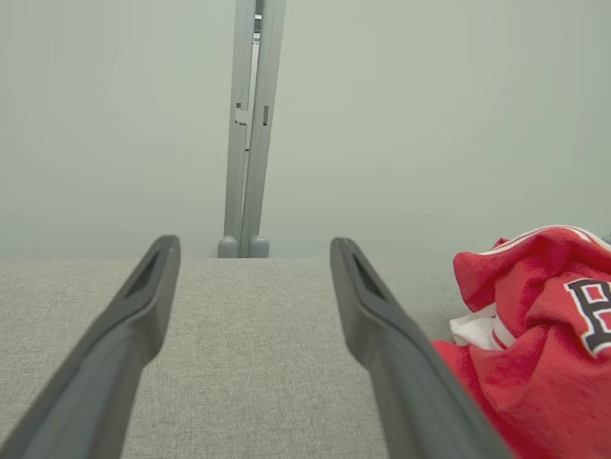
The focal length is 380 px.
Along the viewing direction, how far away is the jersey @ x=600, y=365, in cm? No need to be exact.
Approximately 19 cm
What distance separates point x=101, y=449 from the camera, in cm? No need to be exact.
Approximately 6 cm
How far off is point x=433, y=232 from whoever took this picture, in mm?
Approximately 894 mm
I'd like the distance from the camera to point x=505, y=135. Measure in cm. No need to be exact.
Approximately 84 cm
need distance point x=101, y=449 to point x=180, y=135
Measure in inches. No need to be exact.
Approximately 25 in
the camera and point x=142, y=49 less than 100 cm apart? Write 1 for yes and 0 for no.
1
